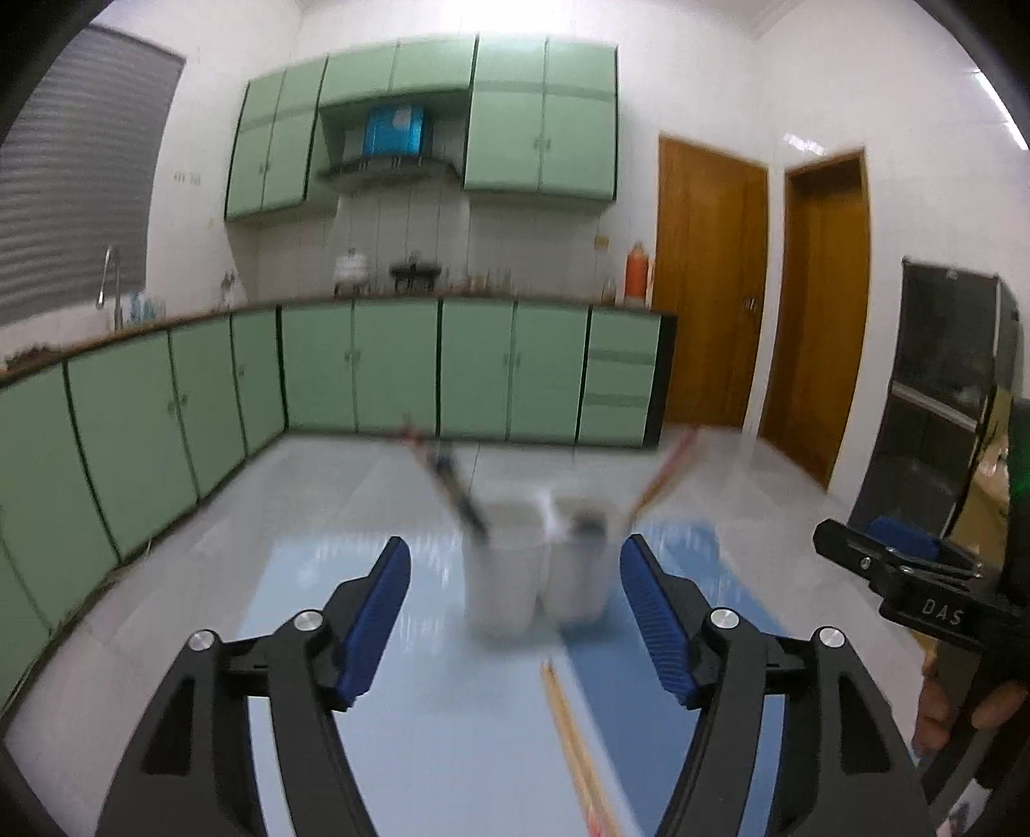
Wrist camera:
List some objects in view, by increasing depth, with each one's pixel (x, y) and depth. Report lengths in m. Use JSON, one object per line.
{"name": "green kitchen cabinet", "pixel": [203, 364], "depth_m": 1.246}
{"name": "green kitchen cabinet", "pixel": [503, 147], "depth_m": 1.619}
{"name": "green kitchen cabinet", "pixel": [579, 154], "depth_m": 1.627}
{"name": "green kitchen cabinet", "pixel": [254, 334], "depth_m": 1.630}
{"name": "brown wooden door", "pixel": [824, 290], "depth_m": 1.888}
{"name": "green kitchen cabinet", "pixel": [317, 341], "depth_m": 1.892}
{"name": "green kitchen cabinet", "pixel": [395, 342], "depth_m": 1.907}
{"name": "green kitchen cabinet", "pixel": [476, 342], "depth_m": 1.908}
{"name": "green kitchen cabinet", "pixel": [550, 344], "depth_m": 1.911}
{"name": "brown wooden door", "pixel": [711, 257], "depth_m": 2.220}

